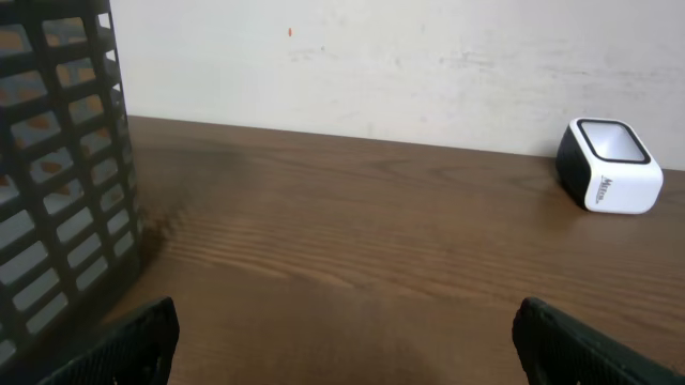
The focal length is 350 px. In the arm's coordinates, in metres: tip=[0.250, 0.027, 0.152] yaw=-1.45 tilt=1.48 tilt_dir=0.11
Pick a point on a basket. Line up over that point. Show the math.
Basket: at (59, 160)
Going straight down, the gripper lands: below the image
Gap right in the image ≈ -0.169 m
Gap up in the image ≈ 0.121 m
Image right, in the arm's axes = (cos(yaw), sin(yaw)) = (cos(-1.45), sin(-1.45)) = (0.121, -0.993)
Image up, in the arm's axes = (-sin(yaw), cos(yaw)) = (0.993, 0.121)
Move = gap right × image right + gap up × image up = -0.169 × (0.121, -0.993) + 0.121 × (0.993, 0.121) = (0.100, 0.182) m
Target = tip + move = (0.250, 0.027) + (0.100, 0.182) = (0.350, 0.209) m
Length of the move = √(0.100² + 0.182²) = 0.208 m
Lined up before the move (within 0.02 m)? 0.208 ≥ 0.02, so no
